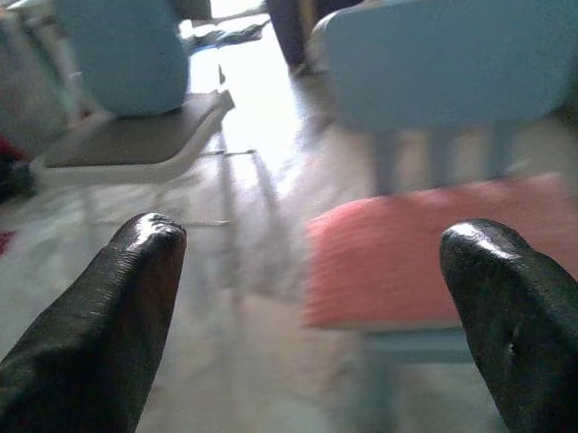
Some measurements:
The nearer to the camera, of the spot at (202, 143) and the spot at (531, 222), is the spot at (531, 222).
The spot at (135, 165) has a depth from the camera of seventy-nine centimetres.
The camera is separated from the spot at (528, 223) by fifty-six centimetres.
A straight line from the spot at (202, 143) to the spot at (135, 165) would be fifteen centimetres long.
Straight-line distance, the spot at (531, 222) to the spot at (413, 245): seventeen centimetres.
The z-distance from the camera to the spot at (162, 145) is eighty-three centimetres.
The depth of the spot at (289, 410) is seventy-nine centimetres.
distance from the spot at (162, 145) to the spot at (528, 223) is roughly sixty-seven centimetres
